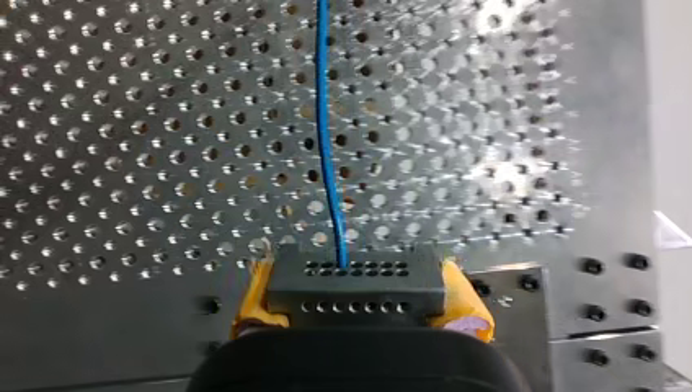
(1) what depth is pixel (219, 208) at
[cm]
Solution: Depth: 30.7 centimeters.
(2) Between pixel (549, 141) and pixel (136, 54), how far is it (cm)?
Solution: ~25.6 centimeters
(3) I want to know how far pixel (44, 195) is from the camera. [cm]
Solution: Its depth is about 30.5 centimeters.
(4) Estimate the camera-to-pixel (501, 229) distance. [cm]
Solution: I'd estimate 31.0 centimeters.
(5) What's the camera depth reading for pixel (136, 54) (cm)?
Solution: It's about 29.6 centimeters away.
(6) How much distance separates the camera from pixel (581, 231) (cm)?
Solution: Roughly 31.0 centimeters.
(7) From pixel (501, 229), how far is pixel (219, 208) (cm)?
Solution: 17.8 centimeters
